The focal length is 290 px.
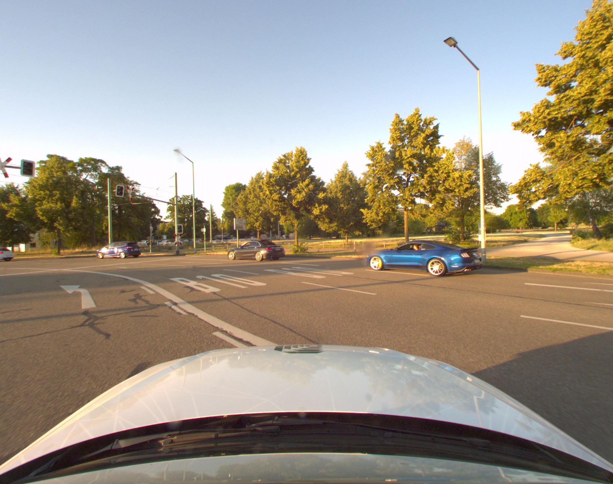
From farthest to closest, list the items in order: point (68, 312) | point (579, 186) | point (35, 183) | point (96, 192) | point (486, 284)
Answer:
point (96, 192)
point (35, 183)
point (579, 186)
point (486, 284)
point (68, 312)

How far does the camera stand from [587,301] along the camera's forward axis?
6.77 meters

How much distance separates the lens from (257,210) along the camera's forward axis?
36598mm

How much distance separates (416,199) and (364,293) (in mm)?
12428

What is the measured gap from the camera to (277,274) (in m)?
12.0

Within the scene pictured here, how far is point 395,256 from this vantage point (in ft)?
41.1

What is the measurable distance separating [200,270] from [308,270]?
198 inches

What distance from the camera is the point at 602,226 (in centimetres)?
3886

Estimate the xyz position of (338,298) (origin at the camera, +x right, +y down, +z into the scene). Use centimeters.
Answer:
(77, 134, 720)

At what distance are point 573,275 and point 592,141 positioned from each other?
6.16m

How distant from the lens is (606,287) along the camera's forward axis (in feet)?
27.7

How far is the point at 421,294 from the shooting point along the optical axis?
763 cm

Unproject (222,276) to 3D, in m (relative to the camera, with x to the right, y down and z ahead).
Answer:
(-3.28, 1.33, 11.29)

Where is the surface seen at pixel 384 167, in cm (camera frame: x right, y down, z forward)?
(450, -428, 1710)

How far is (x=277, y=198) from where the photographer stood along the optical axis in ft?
77.3

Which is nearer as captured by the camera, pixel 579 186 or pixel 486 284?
pixel 486 284

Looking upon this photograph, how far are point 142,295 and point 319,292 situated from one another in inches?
186

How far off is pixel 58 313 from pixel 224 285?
4.16 metres

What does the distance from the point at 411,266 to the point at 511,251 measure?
12.1m

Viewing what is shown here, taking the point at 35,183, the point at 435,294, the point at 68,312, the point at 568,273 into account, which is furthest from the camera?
the point at 35,183

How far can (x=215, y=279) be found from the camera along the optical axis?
1048cm

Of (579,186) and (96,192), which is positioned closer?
(579,186)
